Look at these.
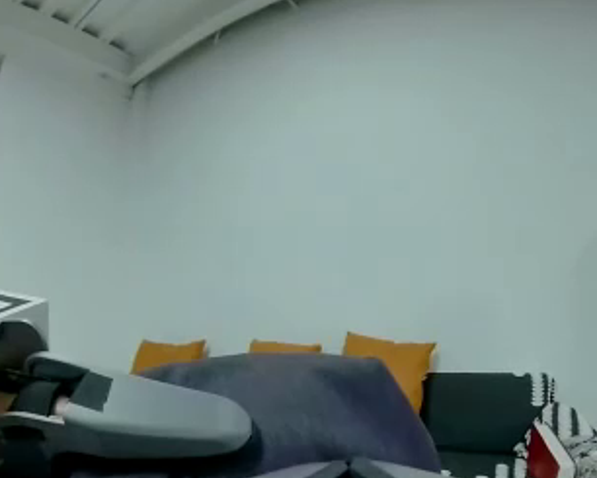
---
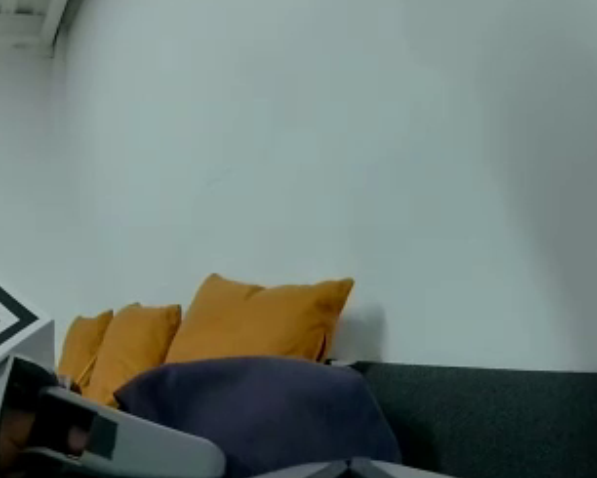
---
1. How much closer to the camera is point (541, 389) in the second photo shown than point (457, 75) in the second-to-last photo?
1.00 metres
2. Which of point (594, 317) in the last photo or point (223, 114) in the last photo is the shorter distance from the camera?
point (594, 317) in the last photo
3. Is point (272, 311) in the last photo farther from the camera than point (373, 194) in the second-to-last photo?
nope
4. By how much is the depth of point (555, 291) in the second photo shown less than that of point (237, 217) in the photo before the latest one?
1.44 metres
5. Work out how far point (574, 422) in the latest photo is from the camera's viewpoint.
0.18 metres
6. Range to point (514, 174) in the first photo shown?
1.05 metres
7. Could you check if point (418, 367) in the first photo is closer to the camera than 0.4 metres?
nope
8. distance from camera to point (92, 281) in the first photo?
1.83 metres
